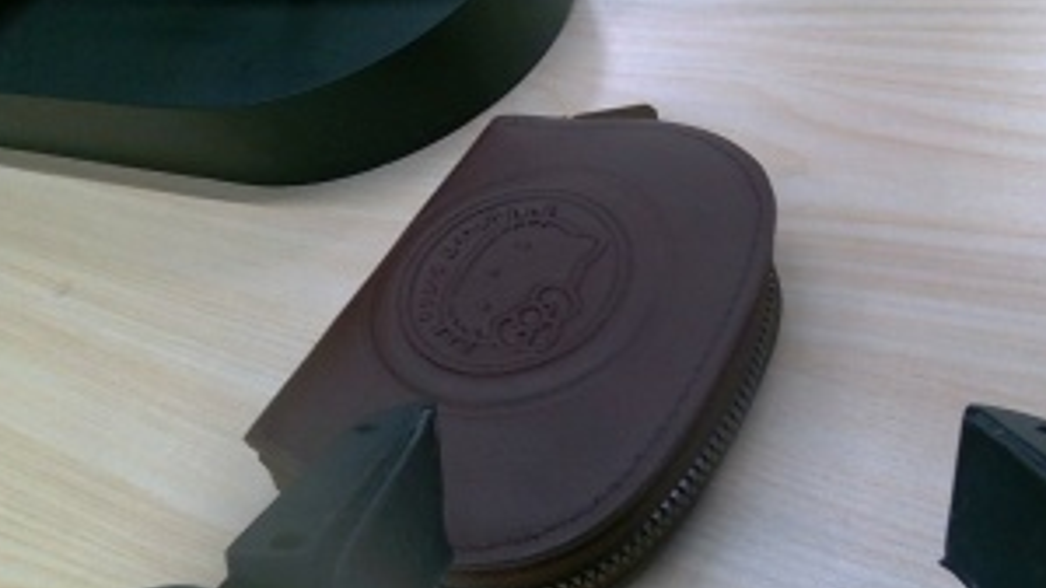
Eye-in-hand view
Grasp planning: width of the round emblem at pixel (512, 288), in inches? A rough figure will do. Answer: 2 inches
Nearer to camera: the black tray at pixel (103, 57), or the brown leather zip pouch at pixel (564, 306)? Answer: The brown leather zip pouch
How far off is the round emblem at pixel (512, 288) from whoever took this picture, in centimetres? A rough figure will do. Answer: 15 centimetres
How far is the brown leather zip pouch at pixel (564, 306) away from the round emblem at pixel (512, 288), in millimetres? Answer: 13 millimetres
